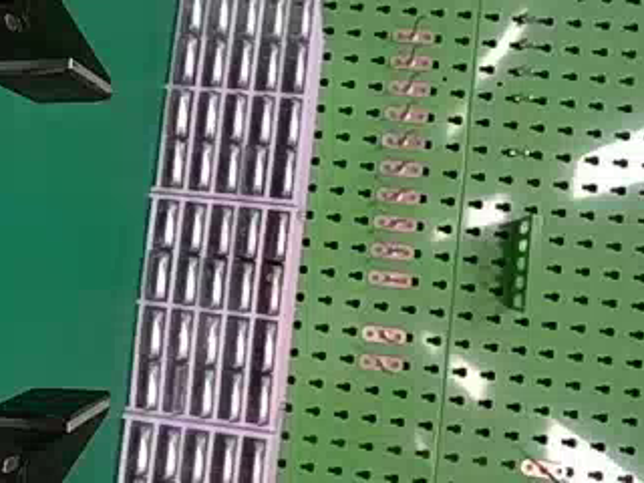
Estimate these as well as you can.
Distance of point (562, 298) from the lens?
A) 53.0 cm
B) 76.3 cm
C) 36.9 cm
B
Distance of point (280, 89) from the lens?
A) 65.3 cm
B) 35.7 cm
A
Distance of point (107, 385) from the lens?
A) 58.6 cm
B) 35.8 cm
A
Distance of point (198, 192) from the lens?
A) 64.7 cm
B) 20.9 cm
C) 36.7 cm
A
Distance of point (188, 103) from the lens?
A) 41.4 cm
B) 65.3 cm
B
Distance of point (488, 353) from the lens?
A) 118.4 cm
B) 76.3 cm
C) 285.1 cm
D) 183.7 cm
B
